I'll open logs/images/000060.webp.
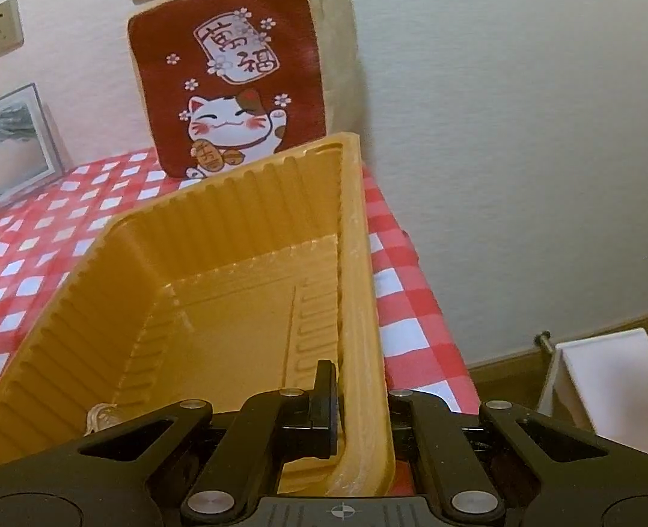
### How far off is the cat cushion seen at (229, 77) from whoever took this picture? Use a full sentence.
Relative to the camera, the cat cushion seen at (229, 77) sits at a depth of 46.9 cm.

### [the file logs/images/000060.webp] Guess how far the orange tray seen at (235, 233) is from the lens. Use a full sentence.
The orange tray seen at (235, 233) sits 31.3 cm from the camera.

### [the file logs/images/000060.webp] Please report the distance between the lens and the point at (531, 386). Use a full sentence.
The camera sees the point at (531, 386) at a depth of 107.2 cm.

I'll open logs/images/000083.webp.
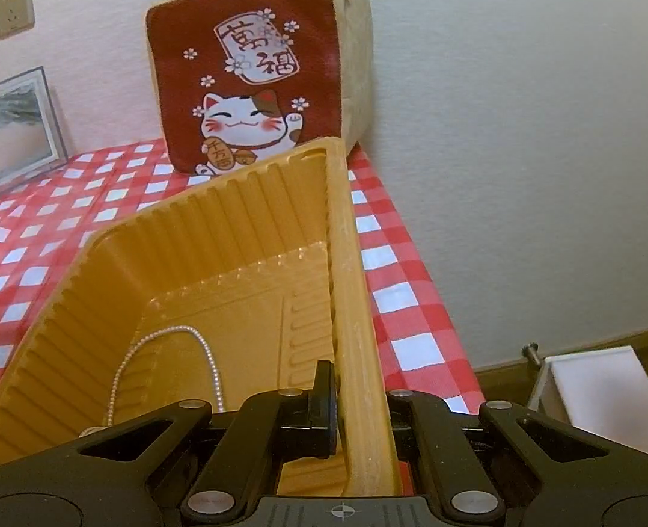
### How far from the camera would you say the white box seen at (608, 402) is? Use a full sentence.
Looking through the camera, the white box seen at (608, 402) is about 71.5 cm away.

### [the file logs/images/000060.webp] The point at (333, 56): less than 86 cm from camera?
Yes

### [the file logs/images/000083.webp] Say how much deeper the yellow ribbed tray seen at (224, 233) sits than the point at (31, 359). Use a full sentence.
Taking the point at (31, 359) as the reference, the yellow ribbed tray seen at (224, 233) is farther away by 11.0 cm.

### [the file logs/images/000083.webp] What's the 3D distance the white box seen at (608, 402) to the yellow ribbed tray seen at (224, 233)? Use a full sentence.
The distance from the white box seen at (608, 402) to the yellow ribbed tray seen at (224, 233) is 79.3 cm.

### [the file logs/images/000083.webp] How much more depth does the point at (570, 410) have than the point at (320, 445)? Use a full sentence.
The camera's distance to the point at (570, 410) is greater than its distance to the point at (320, 445) by 62.7 cm.

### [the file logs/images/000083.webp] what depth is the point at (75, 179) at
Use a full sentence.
The point at (75, 179) has a depth from the camera of 59.8 cm.

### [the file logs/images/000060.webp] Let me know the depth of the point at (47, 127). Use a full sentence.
Looking through the camera, the point at (47, 127) is about 62.0 cm away.

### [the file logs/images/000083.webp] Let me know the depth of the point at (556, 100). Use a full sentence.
The camera's distance to the point at (556, 100) comes out to 72.7 cm.

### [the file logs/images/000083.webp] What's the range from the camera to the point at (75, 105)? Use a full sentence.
The scene depth at the point at (75, 105) is 65.4 cm.

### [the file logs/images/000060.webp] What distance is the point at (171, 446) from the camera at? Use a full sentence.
The point at (171, 446) lies at roughly 7.3 cm from the camera.

